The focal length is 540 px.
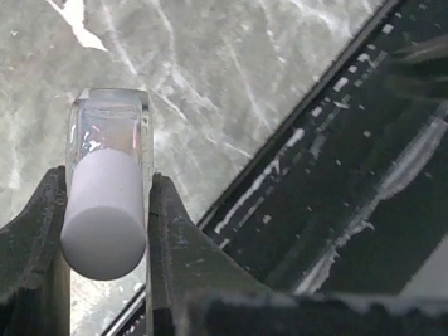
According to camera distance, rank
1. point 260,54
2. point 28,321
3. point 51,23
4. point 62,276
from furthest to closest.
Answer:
point 260,54 → point 51,23 → point 62,276 → point 28,321

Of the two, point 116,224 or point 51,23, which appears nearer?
point 116,224

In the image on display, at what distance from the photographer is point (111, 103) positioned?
134 millimetres

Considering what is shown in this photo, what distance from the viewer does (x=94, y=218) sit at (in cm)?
9.7

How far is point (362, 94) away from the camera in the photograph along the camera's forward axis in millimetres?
329

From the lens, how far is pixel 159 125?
296 millimetres

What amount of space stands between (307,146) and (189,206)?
0.252 ft

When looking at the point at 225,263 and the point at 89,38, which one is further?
the point at 89,38

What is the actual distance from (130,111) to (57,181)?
25 mm

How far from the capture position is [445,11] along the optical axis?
0.335 meters

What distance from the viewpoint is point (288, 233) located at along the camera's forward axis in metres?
0.329

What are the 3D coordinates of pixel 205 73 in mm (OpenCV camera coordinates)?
(-11, -52, 299)

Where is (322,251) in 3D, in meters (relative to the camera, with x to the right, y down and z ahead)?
(0.056, 0.048, 0.335)

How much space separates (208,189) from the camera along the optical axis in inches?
12.25

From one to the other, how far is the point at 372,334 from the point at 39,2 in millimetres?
269

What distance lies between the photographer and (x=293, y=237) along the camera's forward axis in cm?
33.0

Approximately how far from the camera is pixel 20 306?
62 millimetres

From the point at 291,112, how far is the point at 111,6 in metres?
0.118

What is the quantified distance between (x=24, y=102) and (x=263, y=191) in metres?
0.143

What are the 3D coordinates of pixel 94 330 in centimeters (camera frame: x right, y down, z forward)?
(-7.3, 9.1, 30.5)

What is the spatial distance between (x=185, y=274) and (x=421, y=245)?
300mm

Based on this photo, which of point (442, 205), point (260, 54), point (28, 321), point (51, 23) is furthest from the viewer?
point (442, 205)

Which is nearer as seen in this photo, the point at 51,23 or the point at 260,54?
the point at 51,23
